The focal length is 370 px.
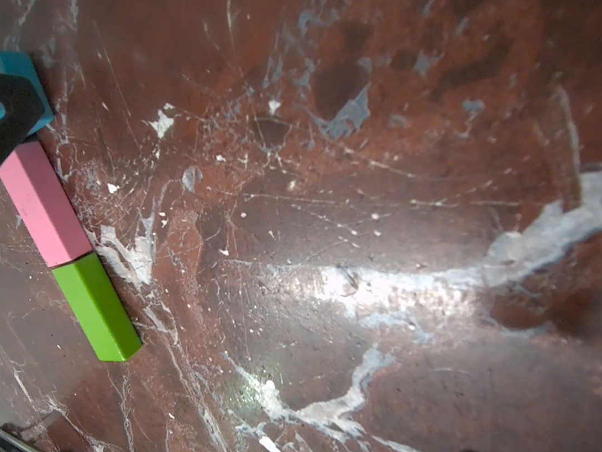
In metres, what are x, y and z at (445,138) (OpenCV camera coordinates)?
(0.039, -0.022, 0.108)

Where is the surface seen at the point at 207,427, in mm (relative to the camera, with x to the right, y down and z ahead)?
(-58, 115, 215)

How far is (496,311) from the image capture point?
0.118 metres

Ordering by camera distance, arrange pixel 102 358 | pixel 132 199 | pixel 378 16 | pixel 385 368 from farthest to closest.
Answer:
pixel 102 358, pixel 132 199, pixel 385 368, pixel 378 16

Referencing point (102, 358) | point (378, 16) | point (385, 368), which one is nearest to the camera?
point (378, 16)

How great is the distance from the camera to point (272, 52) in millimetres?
120

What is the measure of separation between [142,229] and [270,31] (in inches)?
4.23

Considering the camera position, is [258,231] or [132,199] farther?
[132,199]

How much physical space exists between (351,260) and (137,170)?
0.102 meters

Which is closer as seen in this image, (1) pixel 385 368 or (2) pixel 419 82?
(2) pixel 419 82

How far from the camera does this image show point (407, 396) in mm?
144

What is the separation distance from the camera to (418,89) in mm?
107

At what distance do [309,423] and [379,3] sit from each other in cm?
15.9

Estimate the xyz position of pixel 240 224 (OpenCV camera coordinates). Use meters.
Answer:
(-0.025, 0.000, 0.149)

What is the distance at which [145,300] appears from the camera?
0.646 feet

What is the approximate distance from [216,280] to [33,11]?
0.445 ft

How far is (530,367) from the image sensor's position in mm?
120

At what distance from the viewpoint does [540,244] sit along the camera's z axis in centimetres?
10.7

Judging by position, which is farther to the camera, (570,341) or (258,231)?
(258,231)

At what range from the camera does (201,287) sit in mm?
173

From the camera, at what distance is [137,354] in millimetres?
222

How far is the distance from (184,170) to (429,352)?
4.49 inches

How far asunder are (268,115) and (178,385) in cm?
16.4
